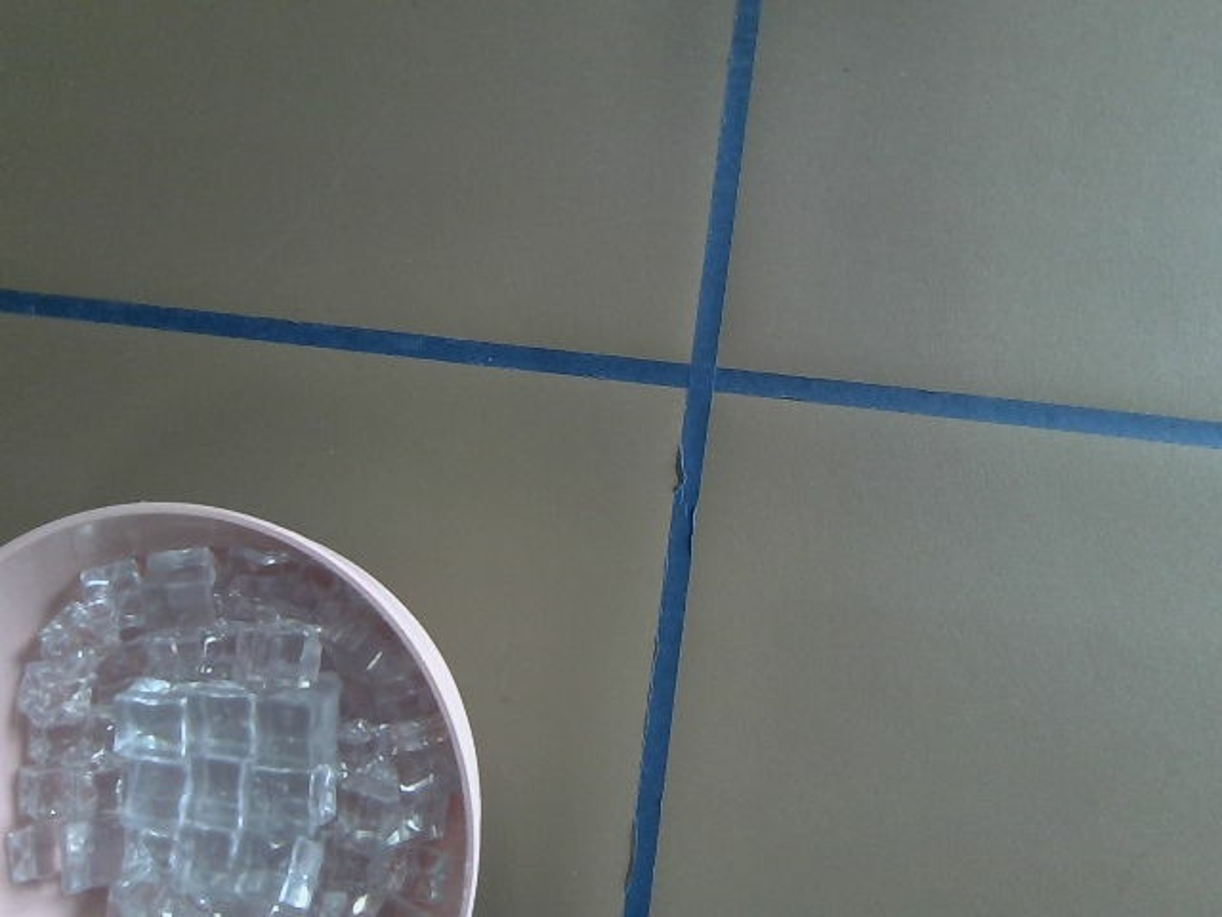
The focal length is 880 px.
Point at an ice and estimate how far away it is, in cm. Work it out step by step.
Pixel: (31, 845)
Edge pixels: (33, 824), (33, 879)
Size in pixels = 879 − 824 = 55 px
True size ≈ 2.0 cm
Depth = focal length × true size ÷ size in pixels = 880 × 2.0 ÷ 55 = 32.0 cm
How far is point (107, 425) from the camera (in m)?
0.379
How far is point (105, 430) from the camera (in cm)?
37.9
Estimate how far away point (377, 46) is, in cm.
37.7
